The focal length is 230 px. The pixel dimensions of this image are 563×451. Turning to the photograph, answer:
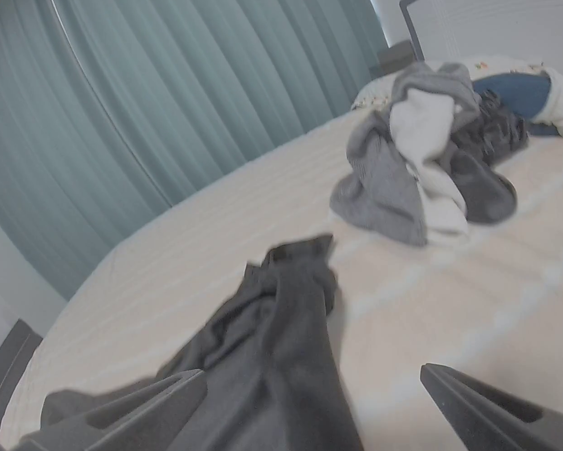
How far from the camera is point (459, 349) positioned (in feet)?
0.363

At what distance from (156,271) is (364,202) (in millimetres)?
473

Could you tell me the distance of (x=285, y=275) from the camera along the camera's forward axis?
17.4cm

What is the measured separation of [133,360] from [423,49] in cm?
150.7

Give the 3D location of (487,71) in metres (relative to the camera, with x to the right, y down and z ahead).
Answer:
(0.566, -0.466, 0.462)

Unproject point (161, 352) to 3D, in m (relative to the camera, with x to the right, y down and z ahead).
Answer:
(-0.156, 0.154, 0.256)

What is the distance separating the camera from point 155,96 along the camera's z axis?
1.255 metres

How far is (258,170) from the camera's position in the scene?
85.1cm

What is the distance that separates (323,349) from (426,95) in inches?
9.65

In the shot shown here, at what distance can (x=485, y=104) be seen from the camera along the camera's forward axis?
0.229m

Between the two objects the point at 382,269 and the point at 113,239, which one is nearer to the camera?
the point at 382,269

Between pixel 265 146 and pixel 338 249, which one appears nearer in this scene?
pixel 338 249

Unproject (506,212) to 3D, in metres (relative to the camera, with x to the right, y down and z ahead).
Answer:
(0.213, -0.019, 0.166)

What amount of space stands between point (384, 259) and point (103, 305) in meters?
0.683

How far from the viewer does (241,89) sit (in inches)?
50.89

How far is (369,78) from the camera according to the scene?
134.5 centimetres

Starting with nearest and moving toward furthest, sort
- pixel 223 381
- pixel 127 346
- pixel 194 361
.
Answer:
pixel 223 381
pixel 194 361
pixel 127 346

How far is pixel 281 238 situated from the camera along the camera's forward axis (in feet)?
1.115

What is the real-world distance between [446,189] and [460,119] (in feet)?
0.229

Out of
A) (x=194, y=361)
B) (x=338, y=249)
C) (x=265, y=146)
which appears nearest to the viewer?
(x=194, y=361)

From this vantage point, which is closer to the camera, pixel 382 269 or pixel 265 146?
pixel 382 269

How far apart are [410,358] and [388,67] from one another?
1.546 meters

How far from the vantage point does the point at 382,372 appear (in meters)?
0.127
